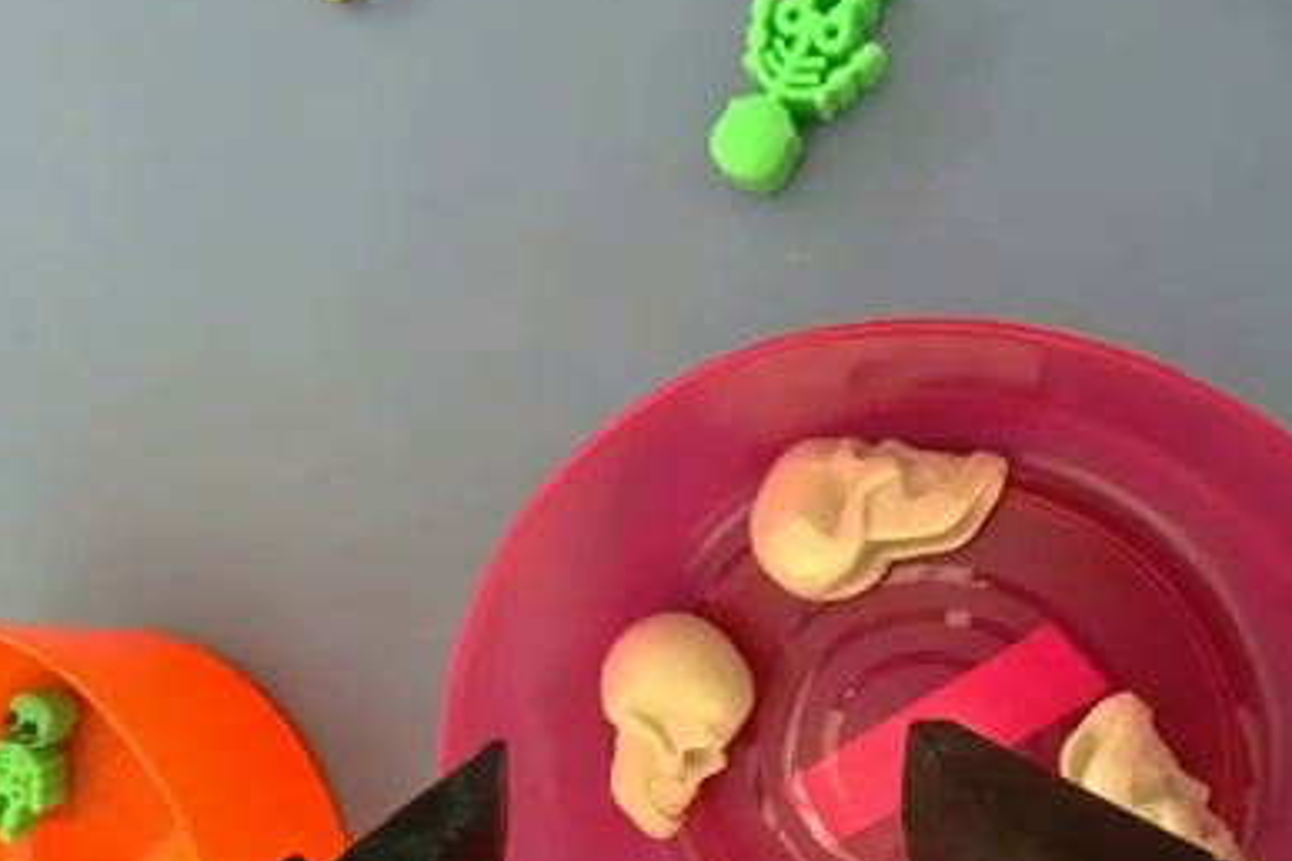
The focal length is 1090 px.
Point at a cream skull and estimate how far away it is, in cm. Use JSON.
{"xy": [679, 689], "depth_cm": 16.0}
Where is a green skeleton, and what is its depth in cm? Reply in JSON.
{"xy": [18, 765], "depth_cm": 22.9}
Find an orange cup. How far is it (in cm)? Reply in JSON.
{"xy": [195, 809], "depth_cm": 17.3}
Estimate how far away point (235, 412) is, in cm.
21.0
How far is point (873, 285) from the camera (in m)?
0.16
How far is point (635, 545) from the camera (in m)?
0.16
